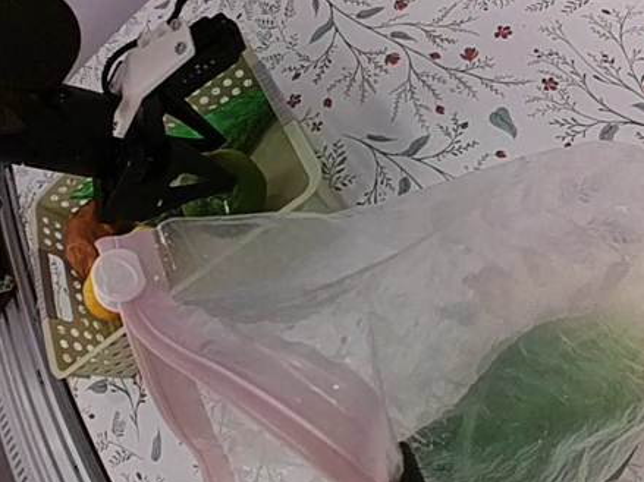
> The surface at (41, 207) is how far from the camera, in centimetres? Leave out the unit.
47.6
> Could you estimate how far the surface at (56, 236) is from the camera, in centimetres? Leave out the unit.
47.7
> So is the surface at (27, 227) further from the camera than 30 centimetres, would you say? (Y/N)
Y
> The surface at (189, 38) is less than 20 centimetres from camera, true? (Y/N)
N
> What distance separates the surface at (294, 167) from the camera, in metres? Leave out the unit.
0.445
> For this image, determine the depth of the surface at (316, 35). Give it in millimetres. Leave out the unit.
501
